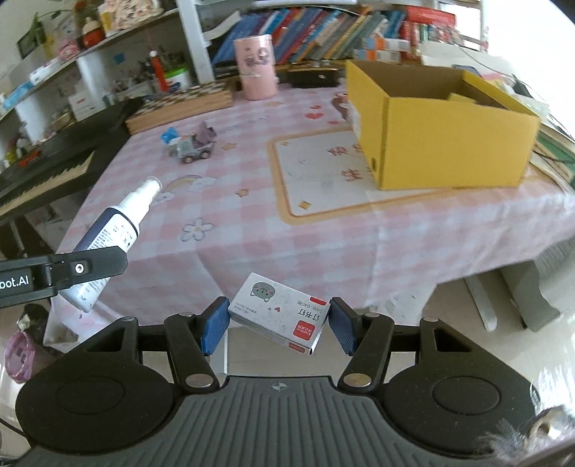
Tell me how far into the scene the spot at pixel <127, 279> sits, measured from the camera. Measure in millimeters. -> That's 307 mm.
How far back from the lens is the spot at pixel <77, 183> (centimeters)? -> It's 50.1 cm away.
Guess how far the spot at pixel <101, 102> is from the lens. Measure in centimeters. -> The spot at pixel <101, 102> sits about 70.7 cm away.
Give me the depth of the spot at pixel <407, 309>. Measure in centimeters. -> That's 69.9 cm.
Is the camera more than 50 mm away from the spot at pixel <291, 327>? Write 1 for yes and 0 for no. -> 1
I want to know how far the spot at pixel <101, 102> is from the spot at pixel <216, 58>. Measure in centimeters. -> About 44.4 cm, straight-line.
